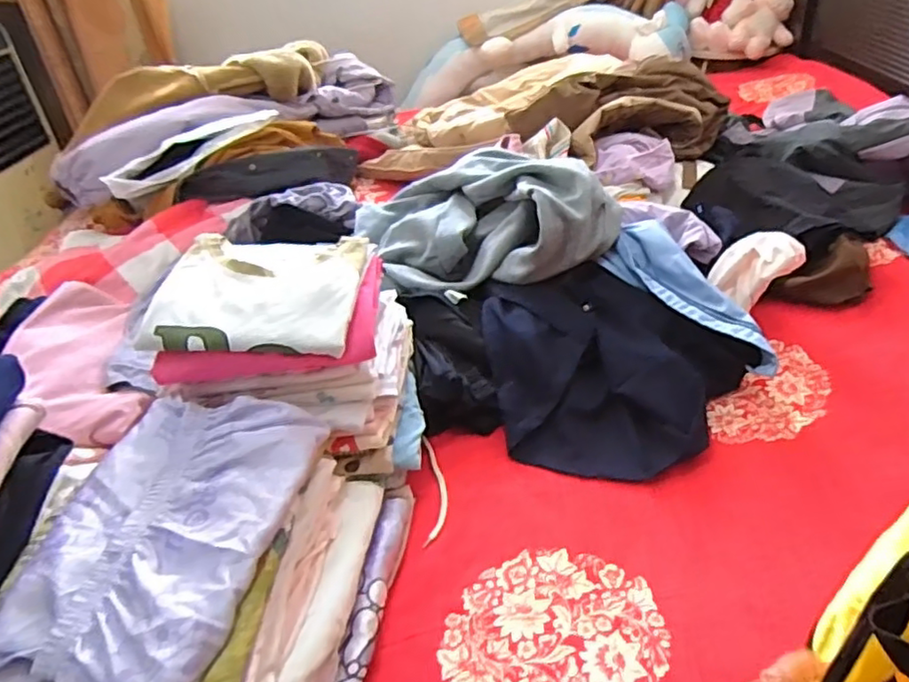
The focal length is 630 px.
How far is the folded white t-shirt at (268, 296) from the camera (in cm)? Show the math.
Opposite edges: (134, 344), (372, 245)
Actual size ≈ 28.5 cm
Size in the image = √((372 - 134)² + (344 - 245)²) = 258 px
Depth = focal length · actual size / size in the image = 630 · 28.5 / 258 = 69.6 cm
